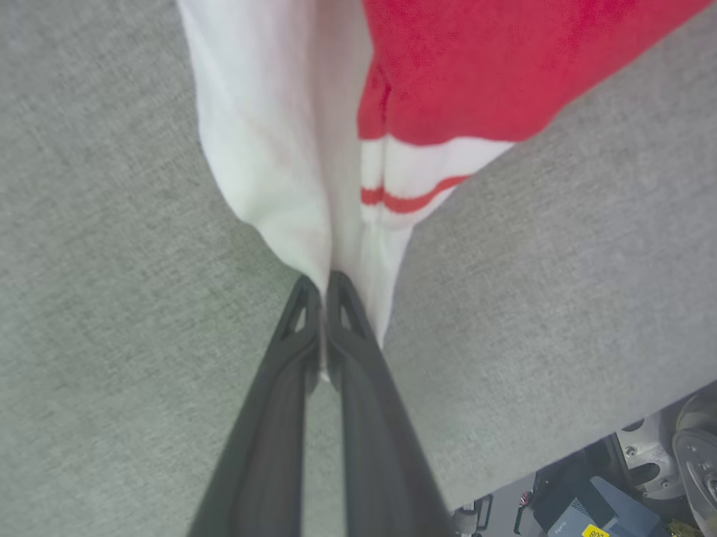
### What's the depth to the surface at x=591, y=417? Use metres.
Around 0.134 metres

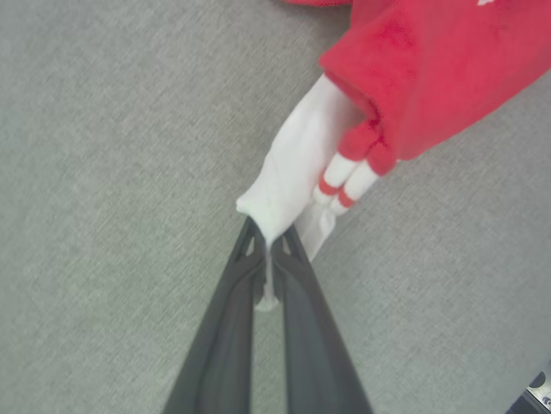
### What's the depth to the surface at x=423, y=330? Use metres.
Around 0.160 metres

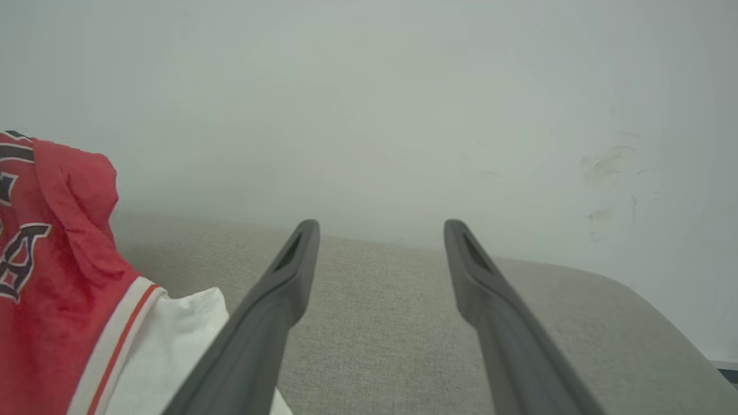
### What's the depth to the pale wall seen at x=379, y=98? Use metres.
Around 0.528 metres

